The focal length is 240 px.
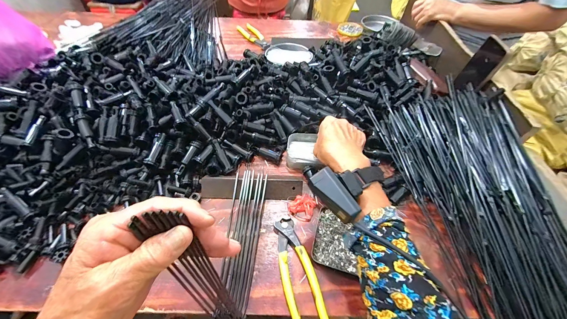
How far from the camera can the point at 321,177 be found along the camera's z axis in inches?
11.82

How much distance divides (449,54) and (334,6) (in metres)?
1.224

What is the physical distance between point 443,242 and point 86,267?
451mm

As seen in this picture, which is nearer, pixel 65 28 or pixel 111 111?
pixel 111 111

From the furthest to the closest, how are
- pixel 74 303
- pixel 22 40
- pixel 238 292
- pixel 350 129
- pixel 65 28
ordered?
pixel 65 28 > pixel 22 40 > pixel 350 129 > pixel 238 292 > pixel 74 303

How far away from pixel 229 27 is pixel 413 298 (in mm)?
870

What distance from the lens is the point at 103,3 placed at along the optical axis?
4.853ft

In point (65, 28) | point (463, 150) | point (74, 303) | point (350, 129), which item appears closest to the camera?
point (74, 303)

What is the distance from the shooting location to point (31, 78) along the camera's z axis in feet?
1.583

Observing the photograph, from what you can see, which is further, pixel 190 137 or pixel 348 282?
pixel 190 137

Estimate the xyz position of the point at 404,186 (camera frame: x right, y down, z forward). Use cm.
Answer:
(21.6, 4.7, 42.6)

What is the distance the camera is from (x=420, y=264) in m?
0.256

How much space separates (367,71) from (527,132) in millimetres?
304

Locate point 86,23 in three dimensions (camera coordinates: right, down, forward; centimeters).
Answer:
(-66.0, -45.4, 80.0)

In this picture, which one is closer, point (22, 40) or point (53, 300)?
point (53, 300)

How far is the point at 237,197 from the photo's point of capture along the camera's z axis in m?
0.399

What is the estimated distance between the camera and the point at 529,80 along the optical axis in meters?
1.146

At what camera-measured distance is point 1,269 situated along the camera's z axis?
1.108 feet

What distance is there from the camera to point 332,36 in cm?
79.2

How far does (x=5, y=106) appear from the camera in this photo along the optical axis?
1.356ft

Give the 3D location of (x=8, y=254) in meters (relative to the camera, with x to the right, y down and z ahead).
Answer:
(-0.391, 0.135, 0.339)

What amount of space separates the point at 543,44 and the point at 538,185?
46.37 inches

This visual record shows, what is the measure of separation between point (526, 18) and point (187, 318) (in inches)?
52.84
